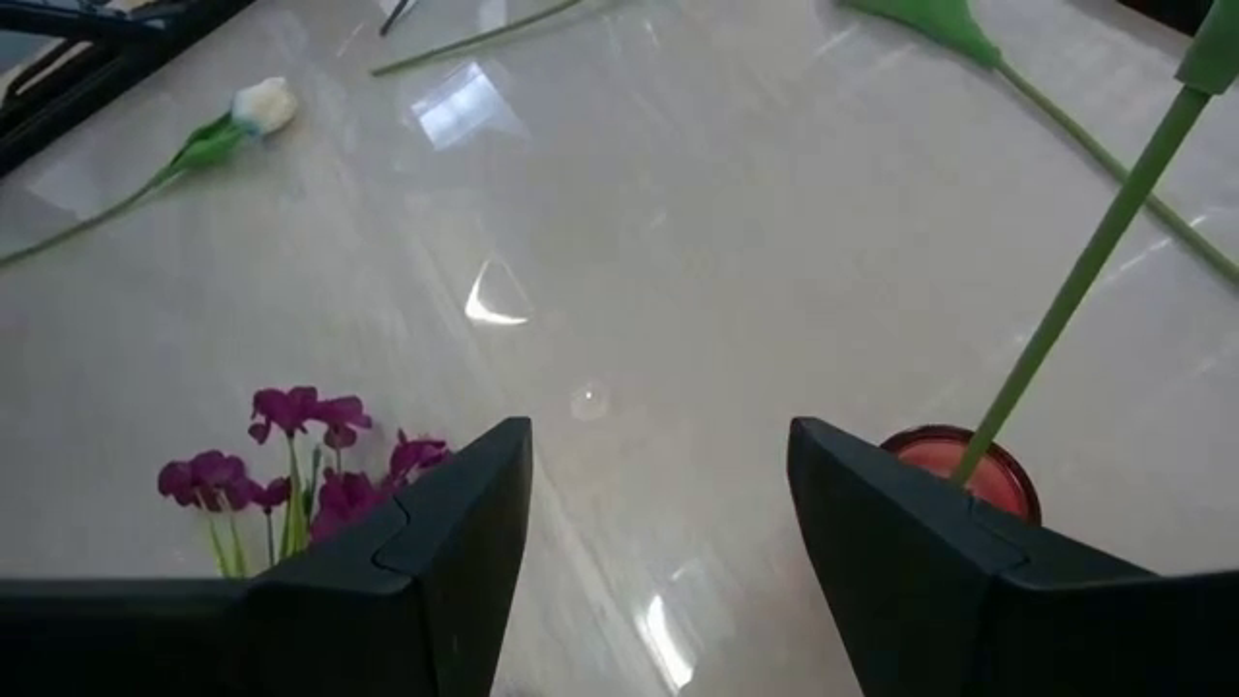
- the white tulip located at column 264, row 103 camera depth: 46.2 cm.
- true width of the white tulip located at column 264, row 103: 4.6 cm.
- lens-to-thin stem located at column 1189, row 103 distance: 10.1 cm.
